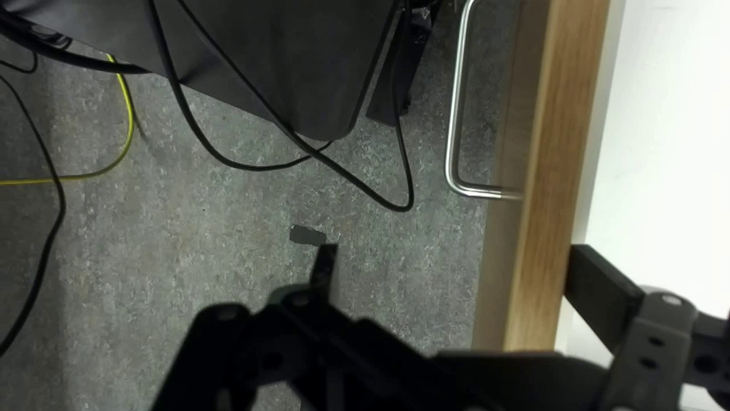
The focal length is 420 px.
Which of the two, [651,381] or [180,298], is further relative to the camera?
[180,298]

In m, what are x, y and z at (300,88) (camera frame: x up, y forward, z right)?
(0.072, 0.258, -0.041)

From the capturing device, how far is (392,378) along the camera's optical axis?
0.265ft

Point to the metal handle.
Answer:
[454,115]

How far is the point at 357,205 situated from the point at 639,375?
93.2cm

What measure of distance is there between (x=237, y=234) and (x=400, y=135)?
0.49 meters

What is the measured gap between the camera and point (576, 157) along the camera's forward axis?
14.6 cm

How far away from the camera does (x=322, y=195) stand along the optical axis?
1017 millimetres

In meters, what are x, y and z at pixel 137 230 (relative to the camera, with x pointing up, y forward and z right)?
(-0.066, 1.143, -0.627)

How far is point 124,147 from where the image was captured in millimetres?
1101

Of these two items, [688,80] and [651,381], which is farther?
[688,80]

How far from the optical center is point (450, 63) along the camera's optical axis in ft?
3.00

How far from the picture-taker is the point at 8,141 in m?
1.19

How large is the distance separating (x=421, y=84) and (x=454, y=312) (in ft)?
1.78

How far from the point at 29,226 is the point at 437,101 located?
1222mm

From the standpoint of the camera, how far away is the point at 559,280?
0.15 metres

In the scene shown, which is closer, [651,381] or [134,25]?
[651,381]

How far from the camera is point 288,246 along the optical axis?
1.06 m
